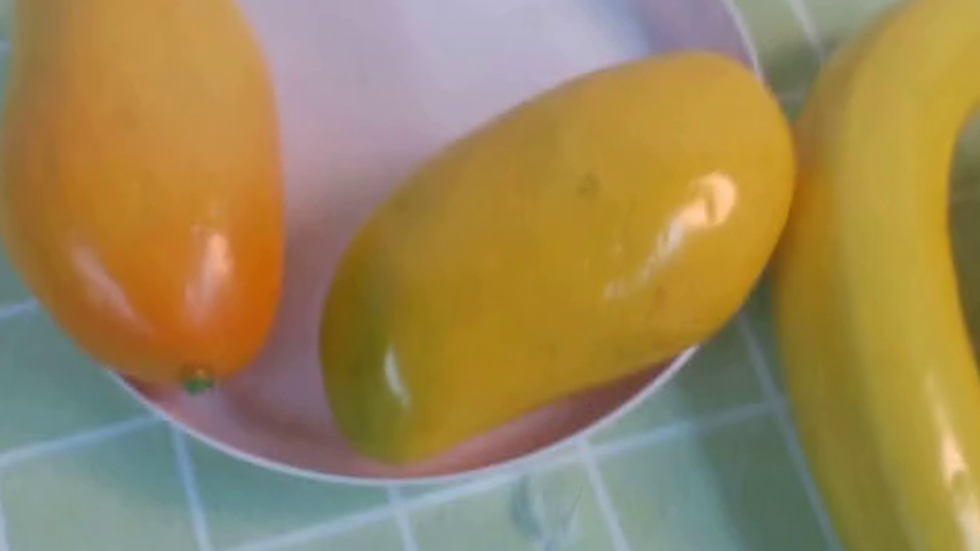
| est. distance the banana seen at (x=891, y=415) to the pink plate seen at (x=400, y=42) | 161 mm |
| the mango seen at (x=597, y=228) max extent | 111 mm |
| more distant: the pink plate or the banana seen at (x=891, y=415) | the pink plate |
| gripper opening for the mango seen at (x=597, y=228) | 62 mm |
